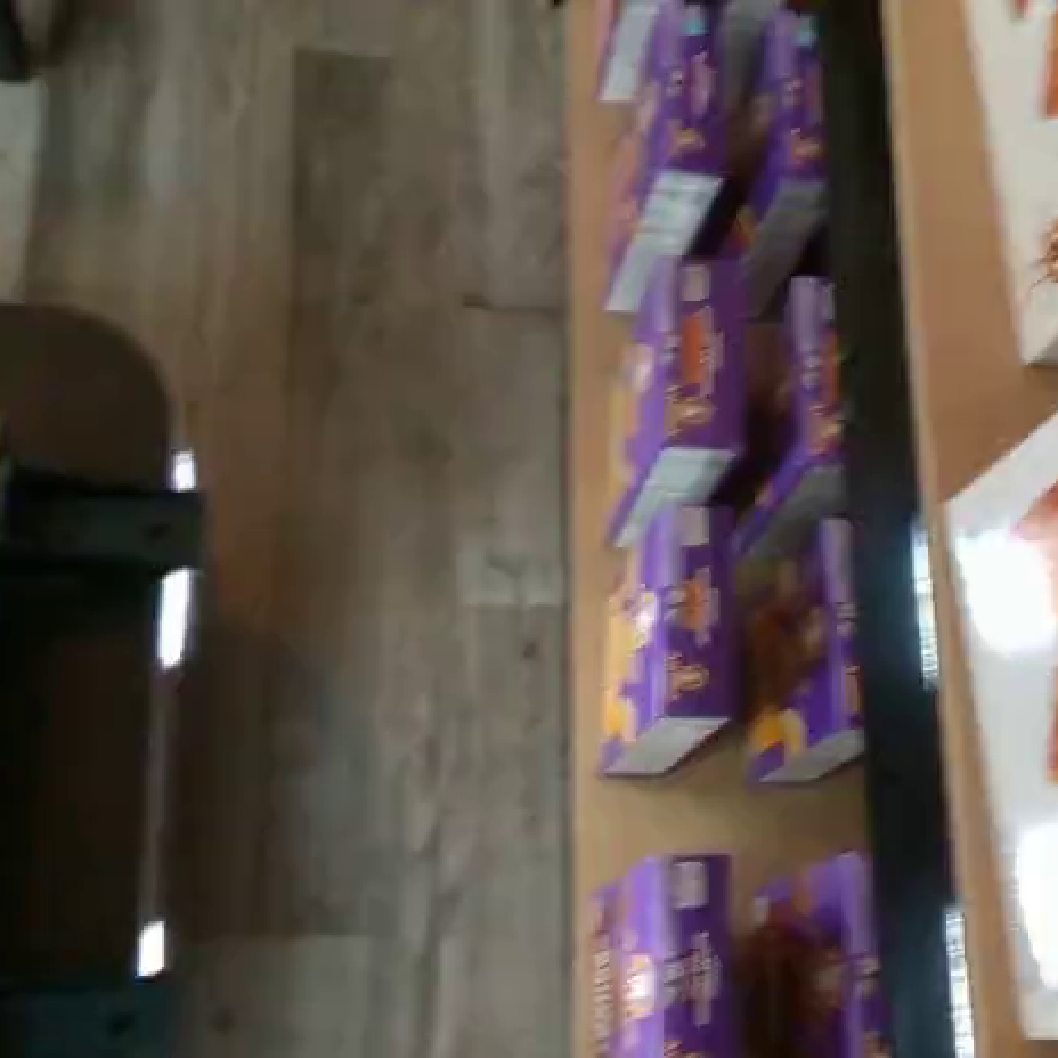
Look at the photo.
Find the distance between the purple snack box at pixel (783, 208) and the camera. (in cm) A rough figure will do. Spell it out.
One hundred one centimetres.
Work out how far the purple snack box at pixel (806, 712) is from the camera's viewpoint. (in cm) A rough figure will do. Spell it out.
Ninety-one centimetres.
